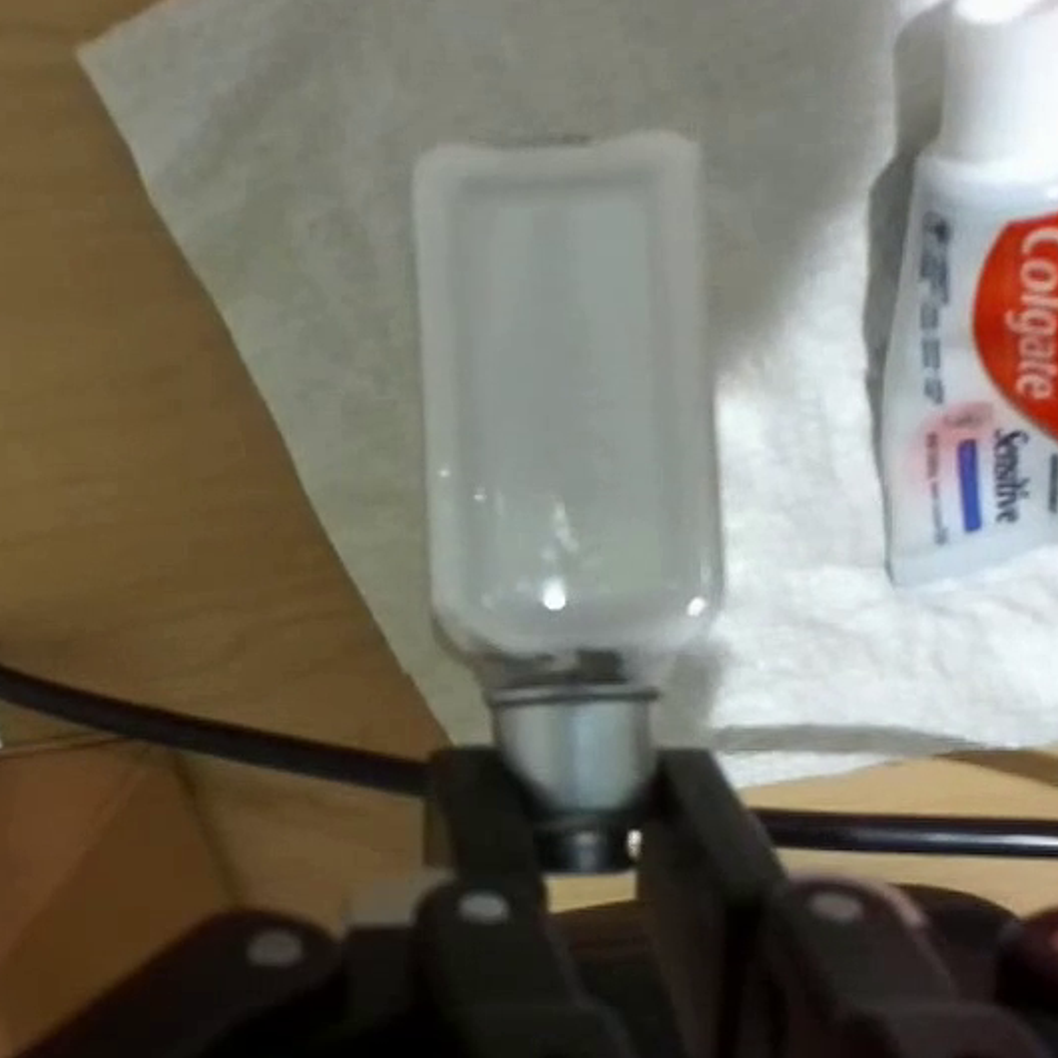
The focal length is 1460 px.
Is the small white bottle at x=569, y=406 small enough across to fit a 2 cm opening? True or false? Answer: False
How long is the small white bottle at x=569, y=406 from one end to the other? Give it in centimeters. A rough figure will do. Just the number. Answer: 8
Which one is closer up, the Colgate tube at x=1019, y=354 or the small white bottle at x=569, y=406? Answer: small white bottle
